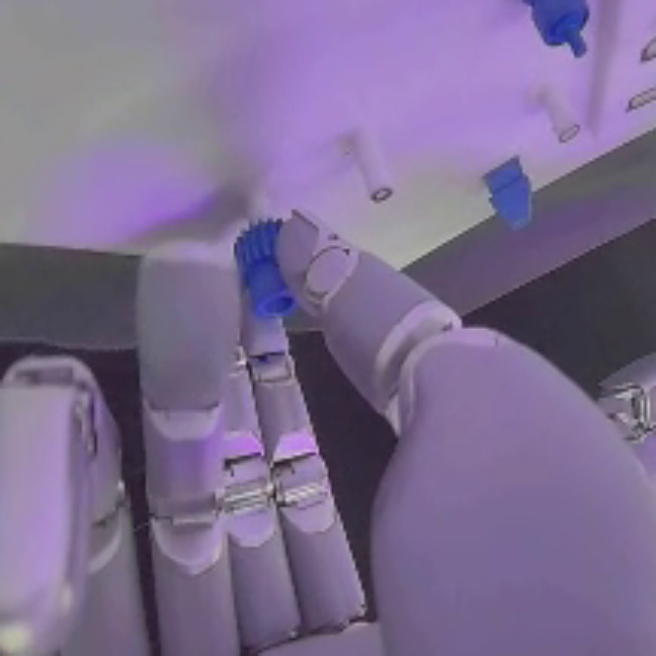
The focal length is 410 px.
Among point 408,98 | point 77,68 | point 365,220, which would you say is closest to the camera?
point 77,68

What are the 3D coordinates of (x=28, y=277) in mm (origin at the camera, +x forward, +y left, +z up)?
(126, 106, 17)

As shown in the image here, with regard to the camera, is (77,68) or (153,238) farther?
(153,238)

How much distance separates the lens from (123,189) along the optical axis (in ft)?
0.368

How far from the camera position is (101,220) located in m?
0.120

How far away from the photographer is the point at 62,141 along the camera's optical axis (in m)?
0.086

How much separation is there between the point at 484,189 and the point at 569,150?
0.051 m

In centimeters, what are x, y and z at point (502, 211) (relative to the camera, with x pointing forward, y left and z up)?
(18.9, -8.5, 4.8)

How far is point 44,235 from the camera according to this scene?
11.1cm

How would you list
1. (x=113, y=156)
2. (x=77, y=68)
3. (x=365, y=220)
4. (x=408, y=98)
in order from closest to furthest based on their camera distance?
(x=77, y=68) → (x=113, y=156) → (x=408, y=98) → (x=365, y=220)

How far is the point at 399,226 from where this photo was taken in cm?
22.2

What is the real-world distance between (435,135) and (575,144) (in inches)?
3.85

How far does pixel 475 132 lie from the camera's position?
0.156 m

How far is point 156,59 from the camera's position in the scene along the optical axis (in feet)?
0.263

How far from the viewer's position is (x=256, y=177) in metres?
0.136

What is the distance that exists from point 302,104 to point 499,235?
241 mm

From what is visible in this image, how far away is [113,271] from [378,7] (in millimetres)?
120

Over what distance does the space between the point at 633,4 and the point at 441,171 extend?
0.101 metres

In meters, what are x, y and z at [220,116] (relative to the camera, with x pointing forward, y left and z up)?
(0.105, 0.029, 0.046)

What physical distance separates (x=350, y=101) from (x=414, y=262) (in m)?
0.184

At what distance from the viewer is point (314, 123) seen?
0.401 ft
